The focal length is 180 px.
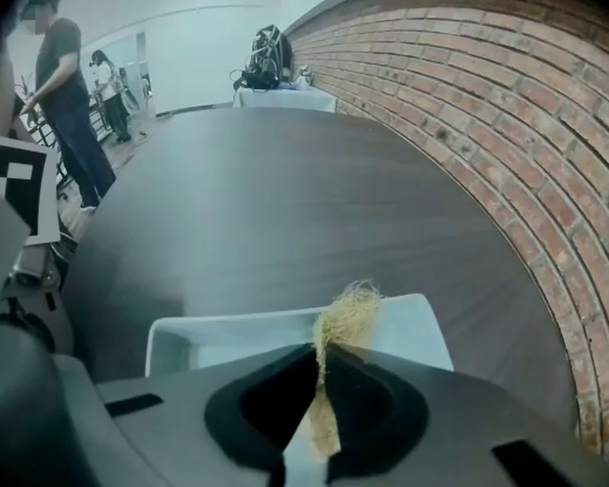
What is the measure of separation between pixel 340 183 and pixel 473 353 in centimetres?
28.9

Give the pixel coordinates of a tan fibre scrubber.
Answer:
(344, 315)

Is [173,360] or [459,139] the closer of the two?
[173,360]

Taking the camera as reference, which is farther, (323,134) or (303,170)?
(323,134)

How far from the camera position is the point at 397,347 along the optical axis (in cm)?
12.5

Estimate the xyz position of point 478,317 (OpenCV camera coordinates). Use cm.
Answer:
(21.3, 8.8, 14.7)

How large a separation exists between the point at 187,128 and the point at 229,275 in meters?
0.461

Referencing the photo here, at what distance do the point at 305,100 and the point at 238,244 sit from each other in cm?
112.7

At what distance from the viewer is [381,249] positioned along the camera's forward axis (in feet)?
0.639

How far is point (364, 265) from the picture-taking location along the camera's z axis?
177mm

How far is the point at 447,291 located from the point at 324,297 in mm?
154

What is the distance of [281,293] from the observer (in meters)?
0.150

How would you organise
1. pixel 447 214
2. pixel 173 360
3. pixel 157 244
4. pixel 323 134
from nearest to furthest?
1. pixel 173 360
2. pixel 157 244
3. pixel 447 214
4. pixel 323 134

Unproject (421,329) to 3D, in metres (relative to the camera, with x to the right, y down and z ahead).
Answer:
(0.094, 0.069, 0.115)

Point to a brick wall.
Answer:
[509, 139]

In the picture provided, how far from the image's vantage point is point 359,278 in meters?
0.167

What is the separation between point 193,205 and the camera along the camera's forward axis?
0.673 ft

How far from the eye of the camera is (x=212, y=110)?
488 millimetres

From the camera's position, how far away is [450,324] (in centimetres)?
14.2
